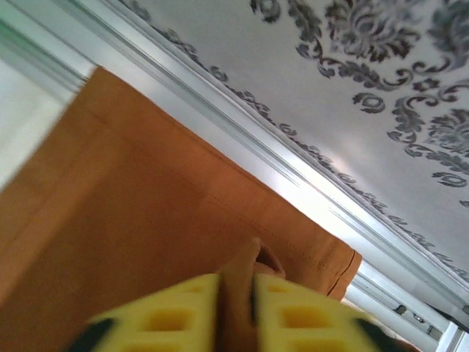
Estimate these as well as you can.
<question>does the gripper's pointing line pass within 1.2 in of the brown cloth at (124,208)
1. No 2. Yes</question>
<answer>1</answer>
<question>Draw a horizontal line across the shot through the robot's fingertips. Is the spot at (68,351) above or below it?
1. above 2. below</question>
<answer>2</answer>
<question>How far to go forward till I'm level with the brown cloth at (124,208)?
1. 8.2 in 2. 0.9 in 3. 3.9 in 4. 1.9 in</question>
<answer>4</answer>
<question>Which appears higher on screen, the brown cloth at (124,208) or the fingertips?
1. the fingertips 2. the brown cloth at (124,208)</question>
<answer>2</answer>
